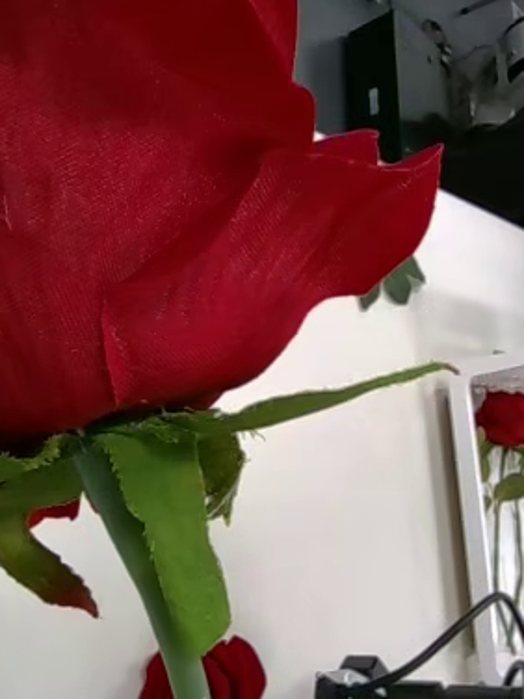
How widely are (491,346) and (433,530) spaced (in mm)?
310

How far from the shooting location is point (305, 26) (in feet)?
7.408

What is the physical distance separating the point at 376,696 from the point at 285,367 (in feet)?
0.898

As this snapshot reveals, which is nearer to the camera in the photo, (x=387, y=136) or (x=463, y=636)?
(x=463, y=636)

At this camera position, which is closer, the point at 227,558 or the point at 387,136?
the point at 227,558

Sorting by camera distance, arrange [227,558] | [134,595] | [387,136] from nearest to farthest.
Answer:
1. [134,595]
2. [227,558]
3. [387,136]

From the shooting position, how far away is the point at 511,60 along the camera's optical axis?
2081 mm

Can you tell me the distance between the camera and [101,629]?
1.427 feet

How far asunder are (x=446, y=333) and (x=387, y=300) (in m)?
0.140

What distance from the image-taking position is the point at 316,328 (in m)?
0.679

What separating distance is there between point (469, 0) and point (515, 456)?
116.14 inches

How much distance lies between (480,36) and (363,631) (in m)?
3.267

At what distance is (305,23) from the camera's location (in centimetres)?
226.2

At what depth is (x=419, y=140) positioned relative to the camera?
91.58 inches

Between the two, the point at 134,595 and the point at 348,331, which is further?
the point at 348,331

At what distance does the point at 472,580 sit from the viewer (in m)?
0.796

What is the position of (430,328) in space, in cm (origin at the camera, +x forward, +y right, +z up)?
(86.4, 19.2, 2.3)

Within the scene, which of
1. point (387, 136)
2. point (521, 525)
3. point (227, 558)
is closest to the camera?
point (227, 558)

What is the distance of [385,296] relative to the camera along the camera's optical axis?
0.790 metres

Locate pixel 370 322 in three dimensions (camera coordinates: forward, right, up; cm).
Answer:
(75.7, 10.9, 2.6)

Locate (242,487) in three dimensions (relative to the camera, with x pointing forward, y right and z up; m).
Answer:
(0.561, -0.016, -0.108)

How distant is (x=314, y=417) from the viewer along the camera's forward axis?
25.71 inches

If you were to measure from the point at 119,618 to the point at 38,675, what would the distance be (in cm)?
6.7
